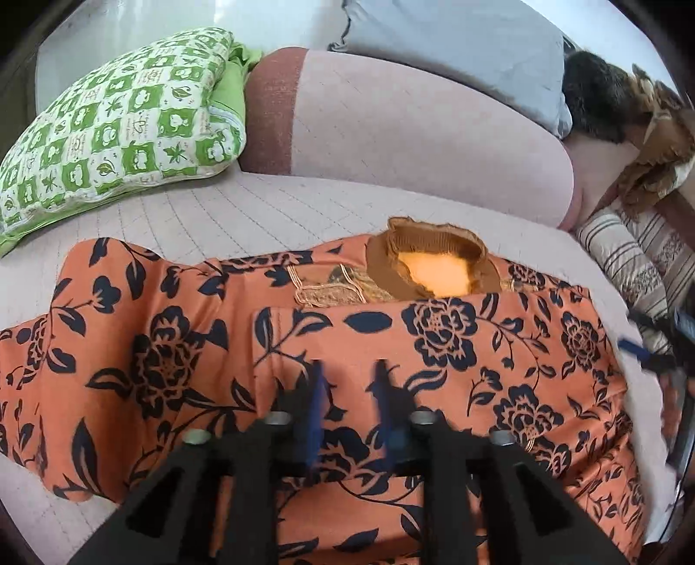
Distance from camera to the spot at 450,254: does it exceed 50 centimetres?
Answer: No.
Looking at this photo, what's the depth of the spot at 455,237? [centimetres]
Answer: The depth is 25.1 centimetres.
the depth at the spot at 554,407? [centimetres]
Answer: About 16.0 centimetres from the camera.
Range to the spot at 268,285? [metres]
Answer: 0.192 metres, roughly.
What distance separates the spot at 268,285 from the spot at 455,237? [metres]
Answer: It's about 0.186 metres.
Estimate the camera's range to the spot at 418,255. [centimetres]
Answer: Its depth is about 24.3 centimetres.
